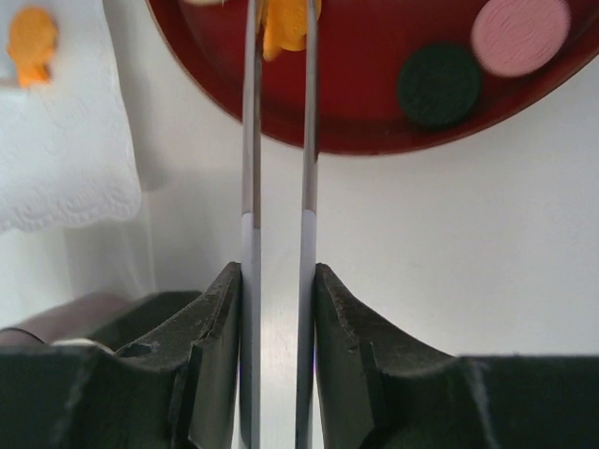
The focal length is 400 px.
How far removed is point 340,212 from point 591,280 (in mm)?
152

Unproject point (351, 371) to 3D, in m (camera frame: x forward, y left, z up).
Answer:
(0.066, -0.008, -0.024)

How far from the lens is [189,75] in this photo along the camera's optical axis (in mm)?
258

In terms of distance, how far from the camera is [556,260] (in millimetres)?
242

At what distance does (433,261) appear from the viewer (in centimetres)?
26.4

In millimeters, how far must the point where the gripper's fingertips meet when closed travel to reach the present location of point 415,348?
79

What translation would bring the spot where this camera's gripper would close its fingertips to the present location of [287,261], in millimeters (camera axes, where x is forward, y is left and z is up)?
(145, 1, -10)

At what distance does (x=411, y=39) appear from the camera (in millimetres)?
239

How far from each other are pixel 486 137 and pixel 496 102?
0.02 metres

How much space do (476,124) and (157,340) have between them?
201 millimetres

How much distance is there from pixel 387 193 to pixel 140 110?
0.644 feet

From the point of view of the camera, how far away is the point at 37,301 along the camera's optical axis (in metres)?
0.38

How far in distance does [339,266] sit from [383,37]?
148 millimetres

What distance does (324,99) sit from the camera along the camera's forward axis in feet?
0.86

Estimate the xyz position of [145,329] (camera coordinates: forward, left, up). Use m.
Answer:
(0.242, 0.094, -0.064)

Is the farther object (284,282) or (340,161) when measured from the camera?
(284,282)

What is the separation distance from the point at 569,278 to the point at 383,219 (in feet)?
0.37

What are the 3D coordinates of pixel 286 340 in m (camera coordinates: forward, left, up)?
(0.308, 0.010, -0.089)

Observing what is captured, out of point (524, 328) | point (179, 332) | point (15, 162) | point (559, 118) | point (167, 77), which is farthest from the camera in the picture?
point (15, 162)

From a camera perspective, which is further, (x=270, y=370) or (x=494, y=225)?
(x=270, y=370)

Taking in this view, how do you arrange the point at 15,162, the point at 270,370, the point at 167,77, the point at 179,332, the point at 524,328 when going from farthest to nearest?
the point at 15,162 → the point at 270,370 → the point at 167,77 → the point at 524,328 → the point at 179,332

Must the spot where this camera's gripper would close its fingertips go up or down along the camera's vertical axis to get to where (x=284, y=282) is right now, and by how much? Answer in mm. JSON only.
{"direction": "down", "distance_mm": 26}

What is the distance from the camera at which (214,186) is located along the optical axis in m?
0.30

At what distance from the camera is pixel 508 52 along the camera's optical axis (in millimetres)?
219

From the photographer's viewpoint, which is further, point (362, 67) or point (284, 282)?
point (284, 282)

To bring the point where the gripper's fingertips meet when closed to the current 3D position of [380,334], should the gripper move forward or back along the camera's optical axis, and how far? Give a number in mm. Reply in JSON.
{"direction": "back", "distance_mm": 65}

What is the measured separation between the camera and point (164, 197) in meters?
0.32
